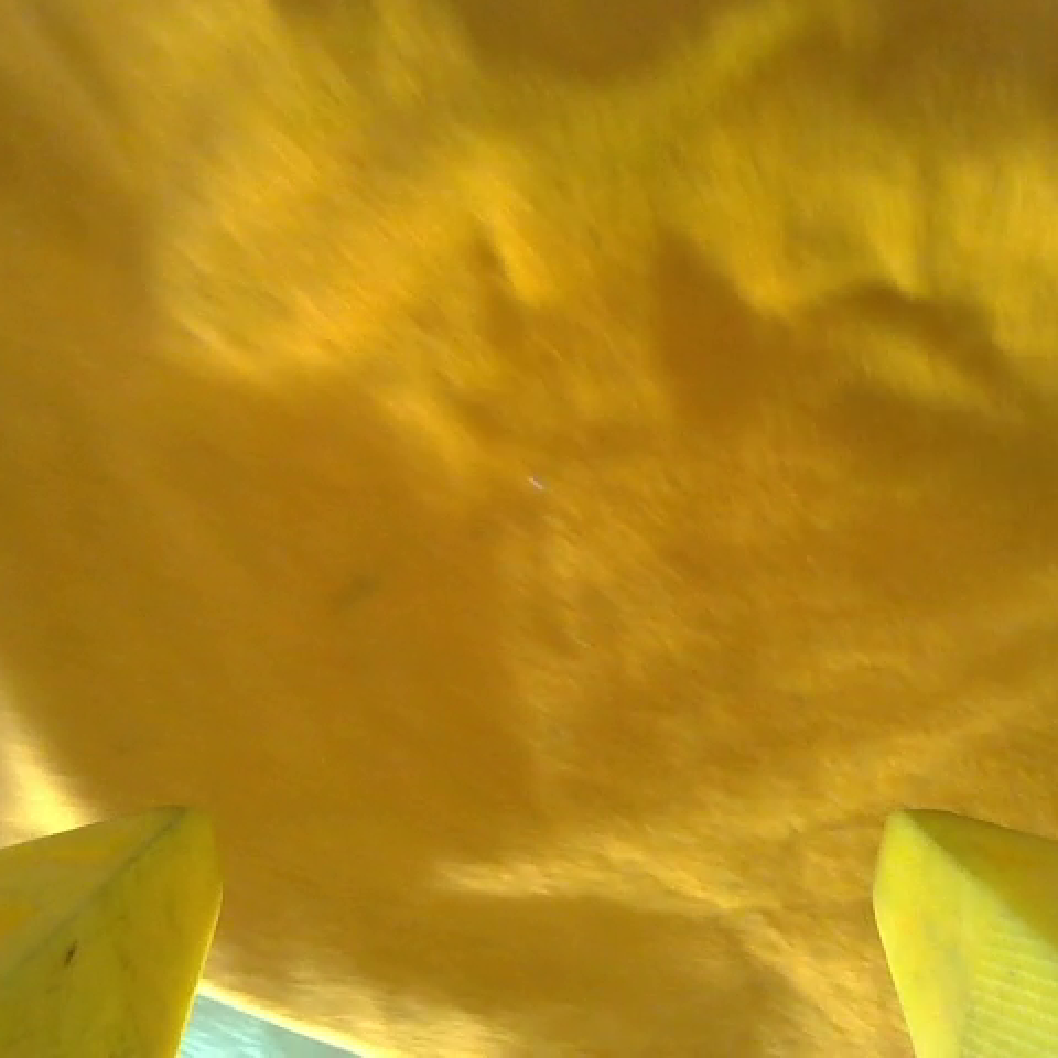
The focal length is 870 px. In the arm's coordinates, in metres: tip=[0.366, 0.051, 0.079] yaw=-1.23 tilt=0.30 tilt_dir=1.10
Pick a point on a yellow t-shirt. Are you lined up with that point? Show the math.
Yellow t-shirt: pixel (549, 461)
Where the gripper would land: (611, 619)
Gap right in the image ~ -0.011 m
Gap up in the image ~ 0.026 m
Image right, in the arm's axes = (cos(yaw), sin(yaw)) = (cos(-1.23), sin(-1.23)) = (0.334, -0.942)
Image up, in the arm's axes = (-sin(yaw), cos(yaw)) = (0.942, 0.334)
Move = gap right * image right + gap up * image up = -0.011 * (0.334, -0.942) + 0.026 * (0.942, 0.334) = (0.021, 0.019) m
Target = tip + move = (0.366, 0.051) + (0.021, 0.019) = (0.387, 0.070) m
Distance to move = sqrt(0.021**2 + 0.019**2) = 0.028 m
Lined up (within 0.02 m)? 0.028 >= 0.02, so no
